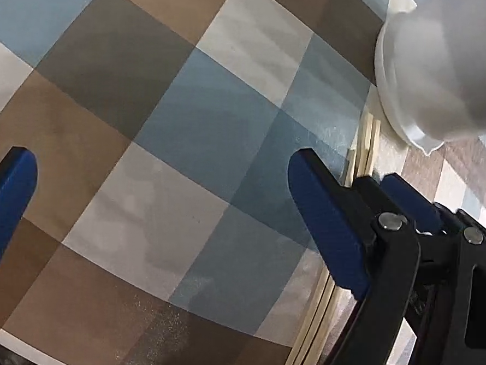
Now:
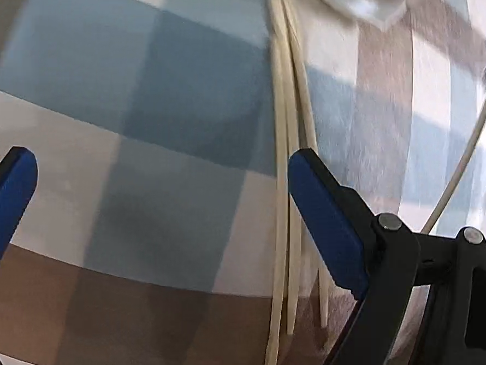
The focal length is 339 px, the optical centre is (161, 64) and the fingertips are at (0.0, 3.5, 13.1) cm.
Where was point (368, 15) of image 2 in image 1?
[419, 142]
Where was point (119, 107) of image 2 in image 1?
[235, 184]
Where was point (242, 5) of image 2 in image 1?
[337, 119]
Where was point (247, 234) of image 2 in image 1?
[292, 297]
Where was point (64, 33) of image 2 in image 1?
[204, 111]
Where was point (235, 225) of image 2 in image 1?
[286, 288]
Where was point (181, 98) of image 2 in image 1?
[279, 184]
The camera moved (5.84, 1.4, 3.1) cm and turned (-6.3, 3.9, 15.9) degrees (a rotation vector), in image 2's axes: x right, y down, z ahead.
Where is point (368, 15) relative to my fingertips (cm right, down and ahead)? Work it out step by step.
Match in image 1: (419, 142)
Lens distortion: too large to triangulate
Estimated depth ≈ 17.4 cm
Right of the camera ≈ 12.5 cm
Down from the camera ≈ -2.9 cm
Offset = (right, down, depth) - fingertips = (12.5, -2.9, 17.4) - (0.0, 3.5, 13.1) = (12.5, -6.4, 4.3) cm
Between the fingers? no
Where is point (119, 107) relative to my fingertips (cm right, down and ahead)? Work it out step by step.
Match in image 1: (235, 184)
Lens distortion: small
Without the rotation = (235, 184) rotated by (6.3, -3.9, -15.9) degrees = (233, 122)
Shift in x = 233 - 119 = 114 px
Pixels from centre = 233 - 161 = 72 px
Depth = (focal length * move right - pixels from centre * move ahead) / shift = (339 * 5.84 - 72 * 3.1) / 114 = (1979.76 - 223.2) / 114 = 1756.56 / 114 = 15.4 cm
Right of the camera = (x - centre x) * depth / focal length = (119 - 161) * 15.4 / 339 = -1.9 cm
Down from the camera = (y - centre y) * depth / focal length = (107 - 64) * 15.4 / 339 = 2.0 cm
Offset = (right, down, depth) - fingertips = (-1.9, 2.0, 15.4) - (0.0, 3.5, 13.1) = (-1.9, -1.5, 2.3) cm
Between the fingers? no
